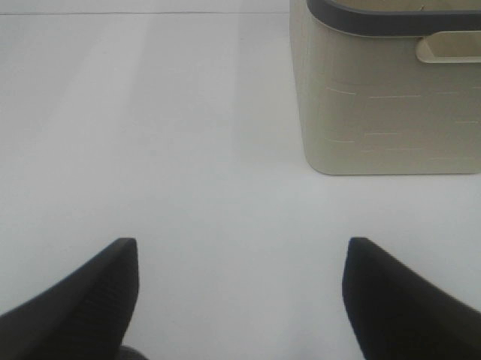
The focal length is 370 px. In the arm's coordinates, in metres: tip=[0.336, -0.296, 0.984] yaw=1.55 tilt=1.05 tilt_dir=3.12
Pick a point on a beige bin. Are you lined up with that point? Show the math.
Beige bin: at (375, 97)
Spot straight below the gripper: below the picture
Error right in the picture ≈ 0.114 m
Error up in the picture ≈ 0.187 m
Picture right, in the arm's axes = (cos(yaw), sin(yaw)) = (cos(1.55), sin(1.55)) = (0.021, 1.000)
Picture up, in the arm's axes = (-sin(yaw), cos(yaw)) = (-1.000, 0.021)
Move = error right * picture right + error up * picture up = 0.114 * (0.021, 1.000) + 0.187 * (-1.000, 0.021) = (-0.185, 0.118) m
Goal = tip + move = (0.336, -0.296) + (-0.185, 0.118) = (0.151, -0.178) m
Distance to move = sqrt((-0.185)^2 + 0.118^2) = 0.219 m
Lined up (within 0.02 m)? 0.219 >= 0.02, so no
